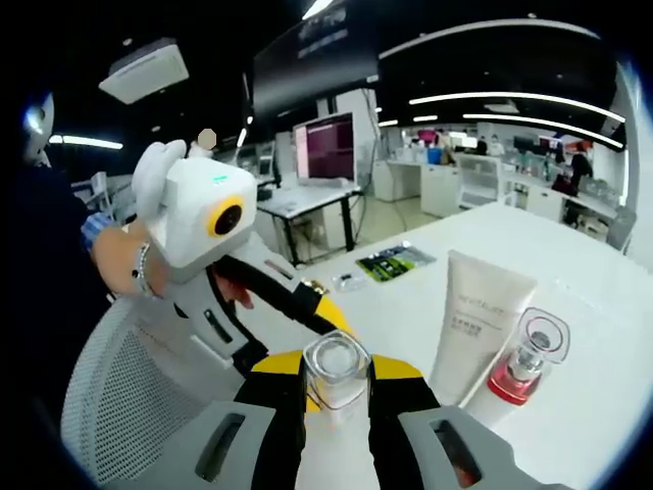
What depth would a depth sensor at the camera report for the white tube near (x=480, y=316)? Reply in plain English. Seen from the camera, the white tube near (x=480, y=316) lies at a depth of 11 centimeters.
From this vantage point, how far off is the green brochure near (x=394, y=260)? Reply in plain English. The z-distance from the camera to the green brochure near (x=394, y=260) is 49 centimeters.
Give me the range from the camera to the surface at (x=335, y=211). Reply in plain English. The picture puts the surface at (x=335, y=211) at a depth of 202 centimeters.
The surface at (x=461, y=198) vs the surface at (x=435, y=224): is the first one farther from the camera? yes
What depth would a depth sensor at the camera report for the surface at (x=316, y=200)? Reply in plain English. The surface at (x=316, y=200) is at a depth of 58 centimeters.
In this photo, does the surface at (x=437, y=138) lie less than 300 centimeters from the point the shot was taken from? no
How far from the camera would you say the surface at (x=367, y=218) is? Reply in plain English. Looking through the camera, the surface at (x=367, y=218) is about 306 centimeters away.
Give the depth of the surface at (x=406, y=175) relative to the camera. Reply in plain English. In camera coordinates, the surface at (x=406, y=175) has a depth of 350 centimeters.
